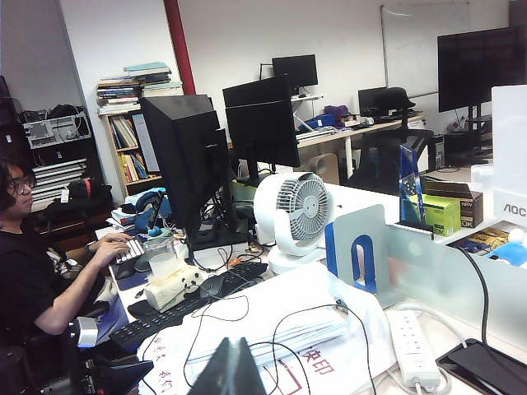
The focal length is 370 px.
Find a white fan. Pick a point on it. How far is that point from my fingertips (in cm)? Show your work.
Where the fingertips would meet: at (233, 342), depth ~ 9.6 cm
White fan: at (293, 205), depth ~ 101.9 cm
Forward = object depth - fingertip depth = 101.9 - 9.6 = 92.3 cm
Right of the fingertips ~ 7.8 cm
Down from the fingertips ~ -1.3 cm
Straight-line distance = sqrt(forward**2 + right**2 + down**2) = sqrt(92.3**2 + 7.8**2 + (-1.3)**2) = 92.6 cm
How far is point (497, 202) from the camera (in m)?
0.914
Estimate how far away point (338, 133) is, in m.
3.736
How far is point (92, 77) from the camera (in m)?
2.915
